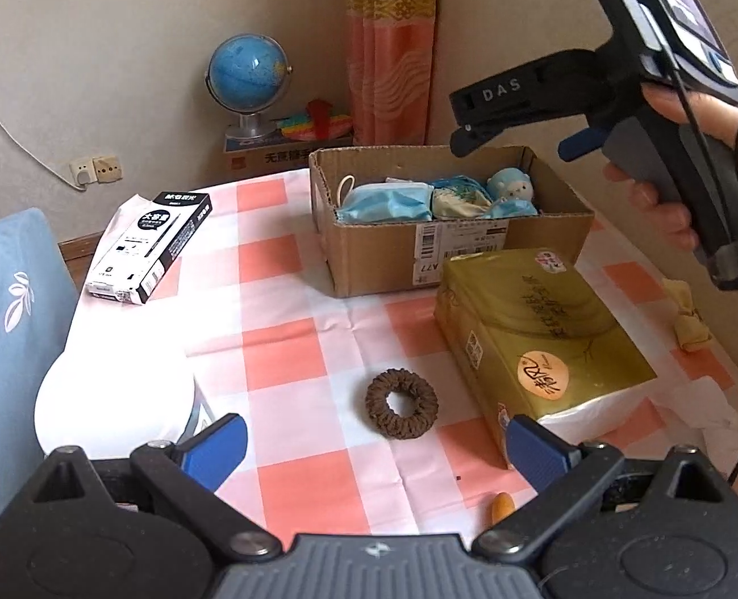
Prompt: At what distance from the camera does the point at 478,216 appear in metres? Round it. Number only.
Response: 0.38

Prompt: Give the depth of the point at 161,165 relative to the camera. Use metres. Round it. Number only.
Response: 1.15

Prompt: Depth of the point at 561,392 from the viewer in metres? Round it. Number only.
Response: 0.20

Prompt: Of the point at 570,419 and the point at 154,143, which has the smaller depth?
Response: point at 570,419

Prompt: What distance separates the point at 561,392 from the point at 161,165 in metres? Round it. Number only.
Response: 1.29

Prompt: what is distance of the point at 412,523 to the camera
Use metres. Round it. Number only.
Response: 0.21

Prompt: Find the distance between the point at 172,280 and the camera. Use metres. Round it. Number only.
Response: 0.35

Prompt: Report the point-to-point distance between the point at 154,143 and the point at 412,523. Use metres. Round it. Number only.
Response: 1.27

